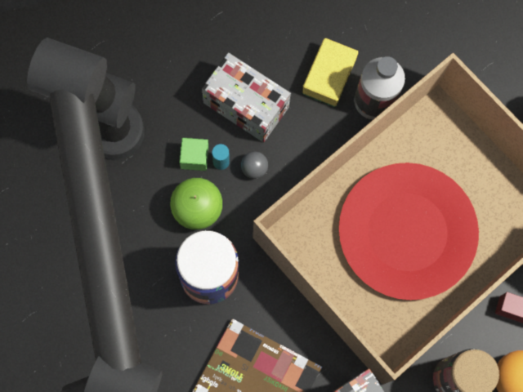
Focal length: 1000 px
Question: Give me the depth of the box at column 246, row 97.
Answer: The depth is 1.55 m.

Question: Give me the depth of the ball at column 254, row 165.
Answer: The depth is 1.55 m.

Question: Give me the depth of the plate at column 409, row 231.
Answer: The depth is 1.57 m.

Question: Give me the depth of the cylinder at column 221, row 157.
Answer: The depth is 1.54 m.

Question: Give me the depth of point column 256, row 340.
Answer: The depth is 1.51 m.

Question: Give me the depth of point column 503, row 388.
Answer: The depth is 1.46 m.

